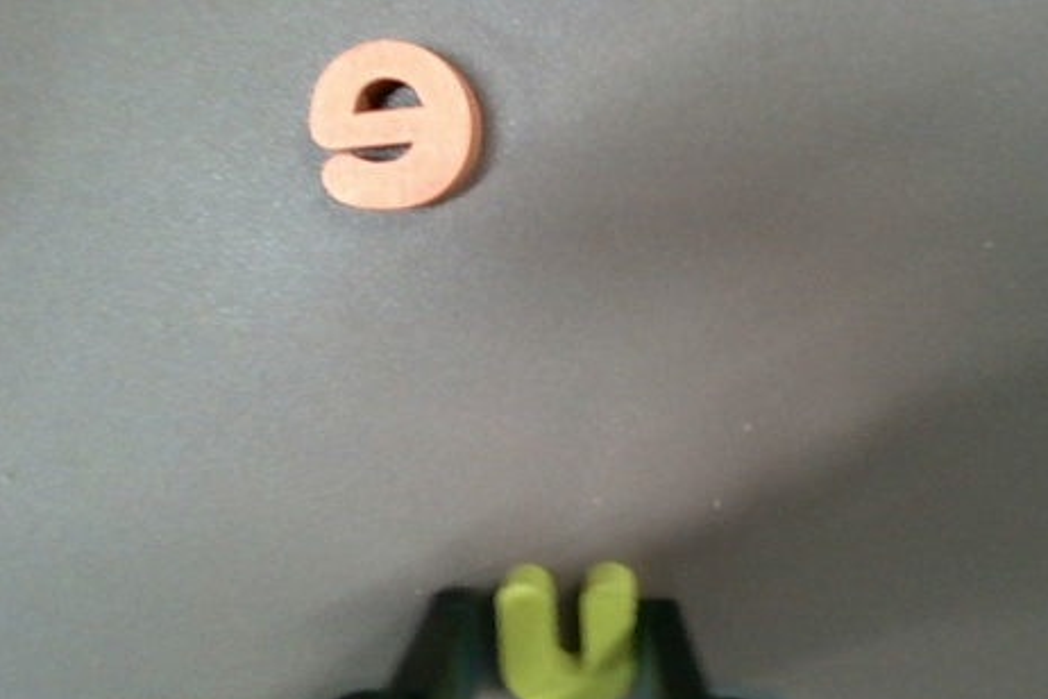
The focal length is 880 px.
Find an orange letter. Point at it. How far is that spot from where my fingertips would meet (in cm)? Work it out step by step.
Where the fingertips would meet: at (562, 648), depth ≈ 16.4 cm
Orange letter: at (393, 125), depth ≈ 13.5 cm
Ahead = object depth - fingertip depth = 13.5 - 16.4 = -2.9 cm
Right of the fingertips ≈ -2.4 cm
Down from the fingertips ≈ -9.1 cm
Straight-line distance = √(ahead² + right² + down²) = √((-2.9)² + (-2.4)² + (-9.1)²) = 9.8 cm
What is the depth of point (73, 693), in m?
0.16
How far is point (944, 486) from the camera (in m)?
0.15
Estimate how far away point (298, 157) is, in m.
0.14
